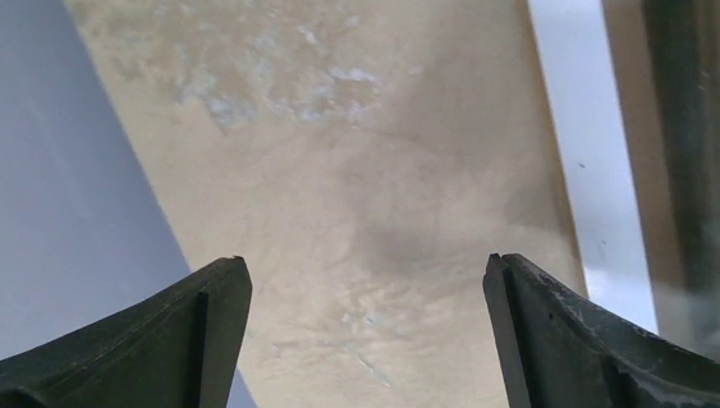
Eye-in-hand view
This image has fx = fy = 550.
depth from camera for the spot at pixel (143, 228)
About 10.0 inches from the camera.

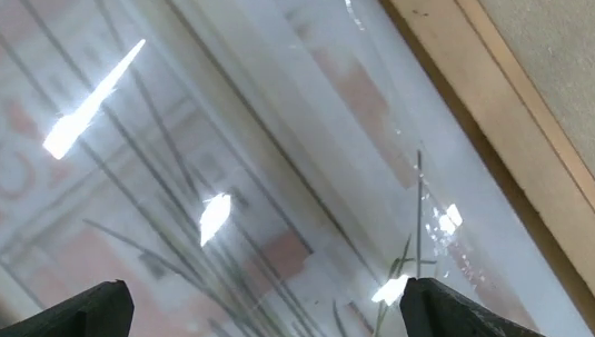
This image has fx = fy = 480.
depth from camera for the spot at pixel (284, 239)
About 7.0 inches from the camera.

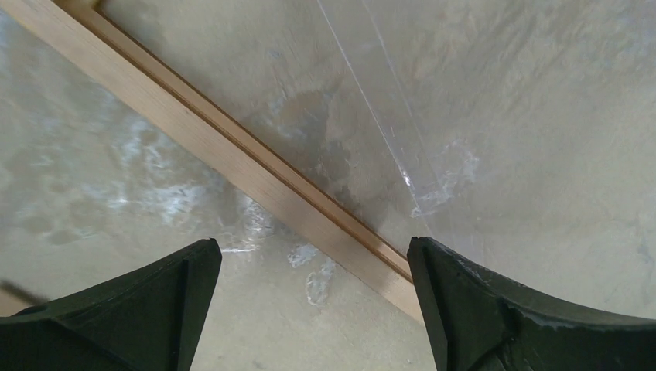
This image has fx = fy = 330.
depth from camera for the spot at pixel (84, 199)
About 6.3 inches from the camera.

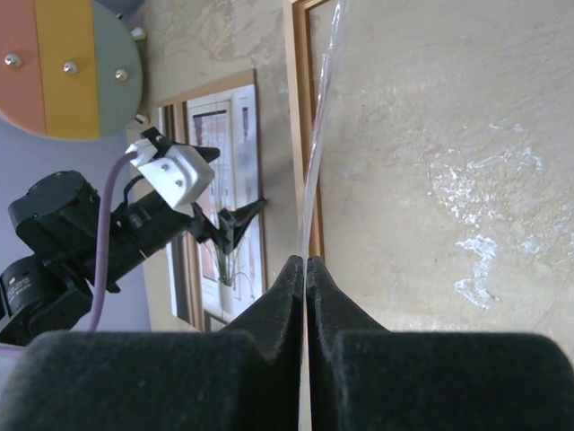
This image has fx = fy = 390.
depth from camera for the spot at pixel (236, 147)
About 21.4 inches from the camera.

